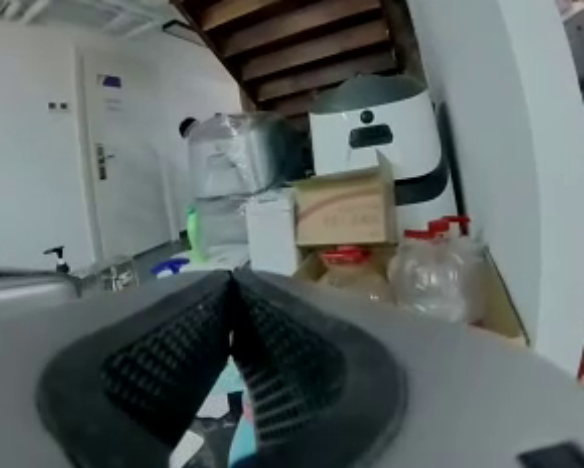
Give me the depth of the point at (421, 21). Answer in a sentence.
The point at (421, 21) sits about 1.27 m away.

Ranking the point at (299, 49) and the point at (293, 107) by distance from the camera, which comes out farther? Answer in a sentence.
That's the point at (293, 107).

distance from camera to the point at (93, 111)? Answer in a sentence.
I'd say 2.23 m.

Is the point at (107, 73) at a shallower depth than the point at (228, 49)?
No.

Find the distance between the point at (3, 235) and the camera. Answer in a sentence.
It's 1.73 m away.

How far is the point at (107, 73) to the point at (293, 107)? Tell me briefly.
1.83 m

